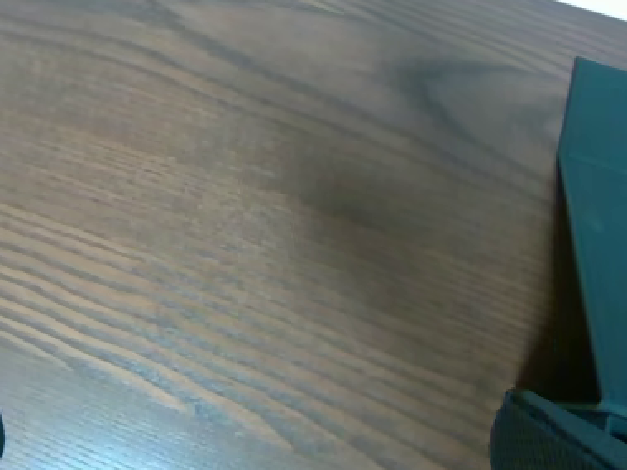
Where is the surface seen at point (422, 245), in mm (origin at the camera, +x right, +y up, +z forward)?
(67, -7, 349)

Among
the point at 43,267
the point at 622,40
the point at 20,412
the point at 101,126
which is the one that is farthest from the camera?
the point at 622,40

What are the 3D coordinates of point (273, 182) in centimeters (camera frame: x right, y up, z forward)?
(-2.7, 3.4, 34.6)

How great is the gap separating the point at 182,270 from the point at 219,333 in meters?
0.044

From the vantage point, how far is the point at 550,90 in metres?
0.391

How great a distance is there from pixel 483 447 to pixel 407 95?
0.226 metres

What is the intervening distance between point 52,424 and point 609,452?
0.973 feet

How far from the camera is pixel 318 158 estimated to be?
35.5 centimetres

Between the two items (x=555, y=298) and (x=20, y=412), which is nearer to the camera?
(x=20, y=412)

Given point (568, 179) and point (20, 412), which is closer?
point (20, 412)

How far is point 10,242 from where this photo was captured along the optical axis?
312mm

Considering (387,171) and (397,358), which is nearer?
(397,358)

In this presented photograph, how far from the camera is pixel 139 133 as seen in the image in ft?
1.124

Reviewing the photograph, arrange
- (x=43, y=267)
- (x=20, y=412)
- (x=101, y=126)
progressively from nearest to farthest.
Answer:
(x=20, y=412) < (x=43, y=267) < (x=101, y=126)

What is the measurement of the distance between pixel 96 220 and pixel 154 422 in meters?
0.127

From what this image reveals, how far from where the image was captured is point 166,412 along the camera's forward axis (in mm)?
302

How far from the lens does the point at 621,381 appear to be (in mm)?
263

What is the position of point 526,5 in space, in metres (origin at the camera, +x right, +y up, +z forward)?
(0.153, 0.167, 0.408)

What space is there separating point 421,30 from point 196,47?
16.0 cm

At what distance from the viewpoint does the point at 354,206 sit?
0.350m

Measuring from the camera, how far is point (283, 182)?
0.347 meters

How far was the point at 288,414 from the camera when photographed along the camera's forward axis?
312mm

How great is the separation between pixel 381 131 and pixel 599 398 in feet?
0.644
